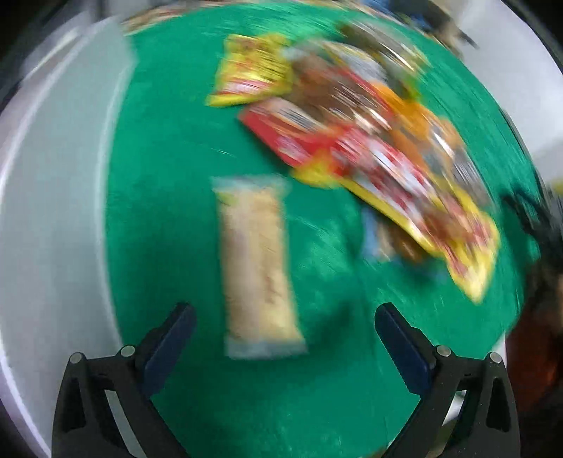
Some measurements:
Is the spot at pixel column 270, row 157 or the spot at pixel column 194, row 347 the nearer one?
spot at pixel column 194, row 347

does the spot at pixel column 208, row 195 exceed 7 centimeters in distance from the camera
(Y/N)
Y

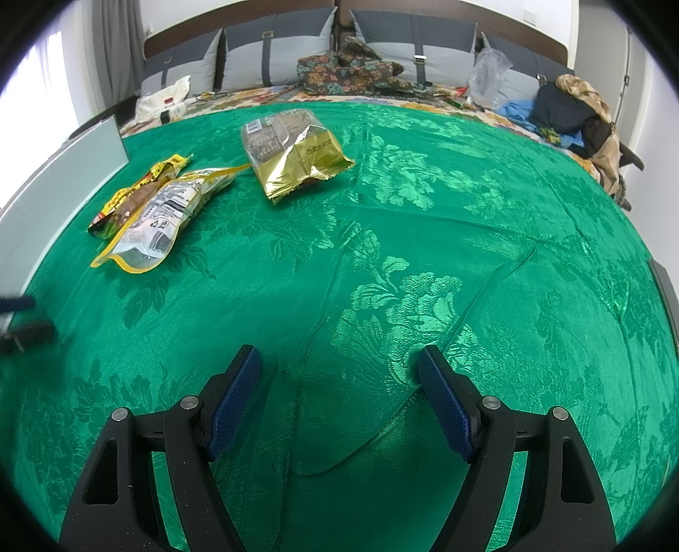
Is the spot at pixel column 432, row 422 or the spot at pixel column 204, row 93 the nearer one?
spot at pixel column 432, row 422

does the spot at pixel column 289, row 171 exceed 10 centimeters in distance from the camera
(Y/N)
Y

